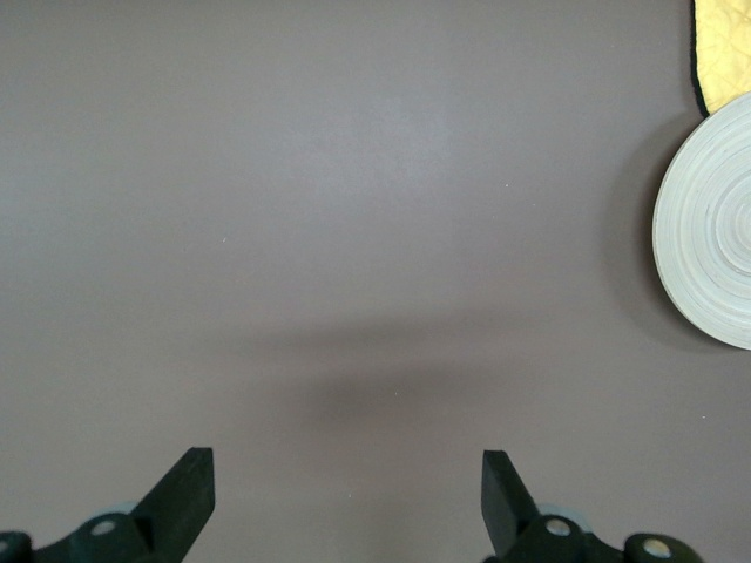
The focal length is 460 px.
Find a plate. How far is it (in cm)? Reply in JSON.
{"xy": [702, 208], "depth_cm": 50.4}
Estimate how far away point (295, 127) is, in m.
0.524
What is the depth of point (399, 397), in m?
0.567
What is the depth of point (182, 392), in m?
0.569
